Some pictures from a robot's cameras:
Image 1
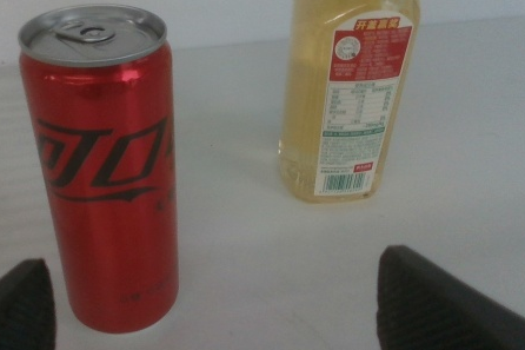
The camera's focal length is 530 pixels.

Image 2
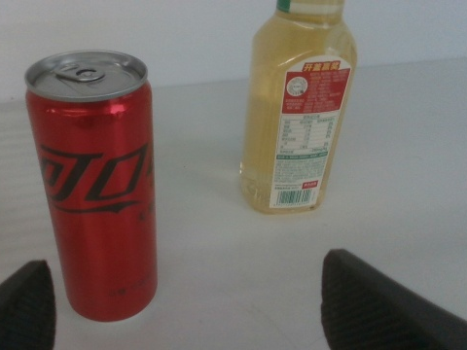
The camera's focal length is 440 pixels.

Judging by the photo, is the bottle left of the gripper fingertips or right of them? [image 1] right
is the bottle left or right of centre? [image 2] right
